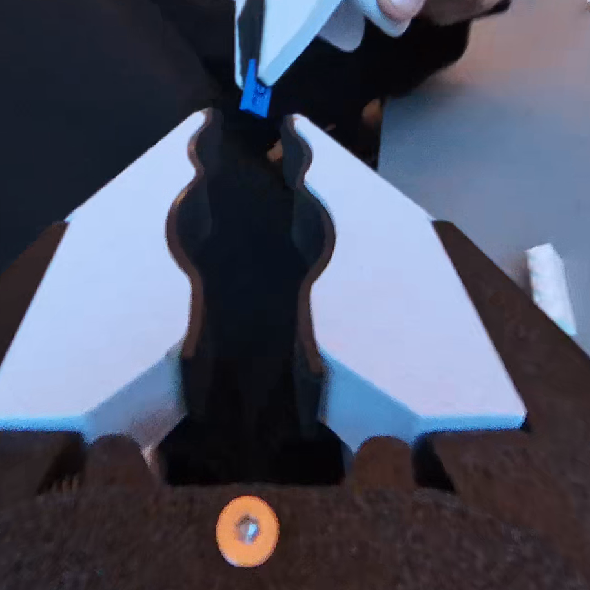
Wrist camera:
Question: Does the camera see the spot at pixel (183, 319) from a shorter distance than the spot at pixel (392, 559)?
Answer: Nope

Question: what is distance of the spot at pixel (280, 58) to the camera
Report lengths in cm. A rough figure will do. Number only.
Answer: 14

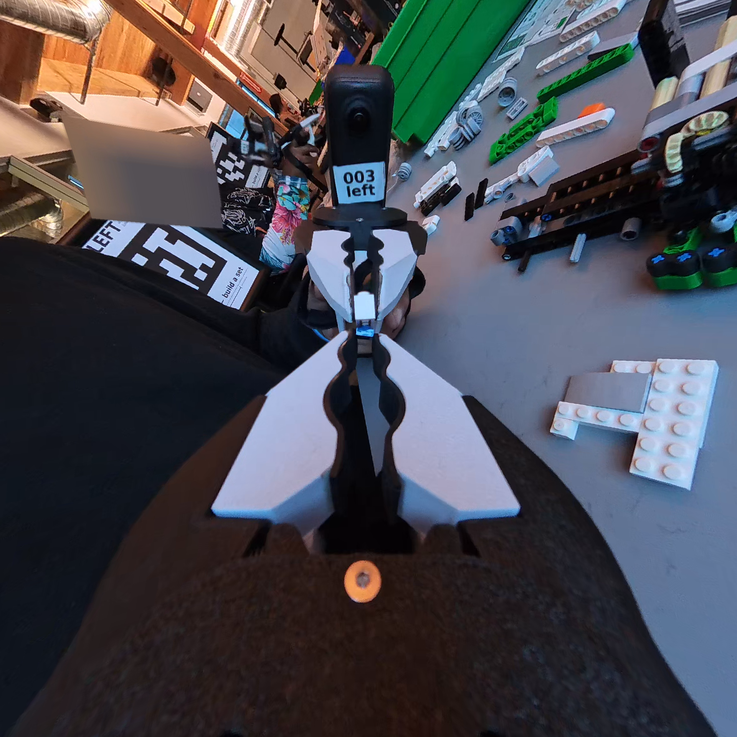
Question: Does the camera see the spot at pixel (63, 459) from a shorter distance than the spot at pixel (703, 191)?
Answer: Nope

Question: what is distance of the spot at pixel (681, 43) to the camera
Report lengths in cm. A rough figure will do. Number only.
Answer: 13

